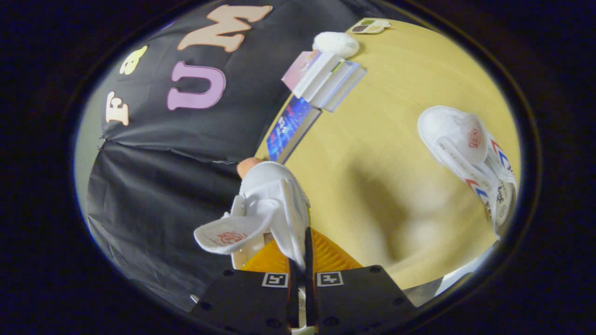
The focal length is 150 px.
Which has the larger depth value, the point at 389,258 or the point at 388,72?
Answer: The point at 388,72.
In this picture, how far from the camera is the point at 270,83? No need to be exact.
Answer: 0.62 m.
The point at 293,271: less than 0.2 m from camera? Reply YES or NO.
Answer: YES.
